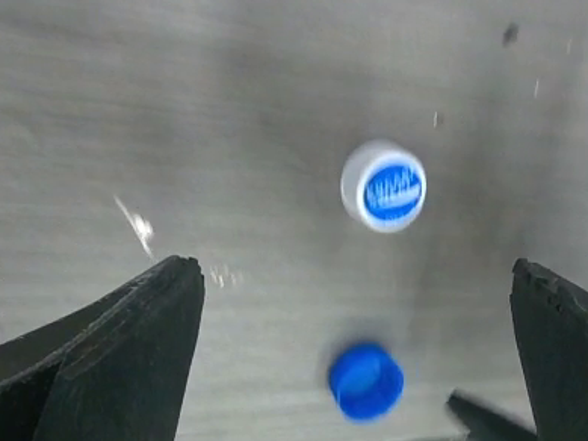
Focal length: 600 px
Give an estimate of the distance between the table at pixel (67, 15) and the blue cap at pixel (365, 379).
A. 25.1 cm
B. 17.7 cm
B.
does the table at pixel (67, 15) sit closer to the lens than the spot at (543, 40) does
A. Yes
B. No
A.
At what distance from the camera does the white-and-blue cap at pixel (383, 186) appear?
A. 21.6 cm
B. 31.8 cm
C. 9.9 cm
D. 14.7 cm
A.
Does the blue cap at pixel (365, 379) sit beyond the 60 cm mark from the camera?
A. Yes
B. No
B.
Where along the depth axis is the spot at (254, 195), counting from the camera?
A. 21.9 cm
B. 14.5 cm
A.
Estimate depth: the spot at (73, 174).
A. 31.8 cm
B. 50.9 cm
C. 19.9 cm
C.
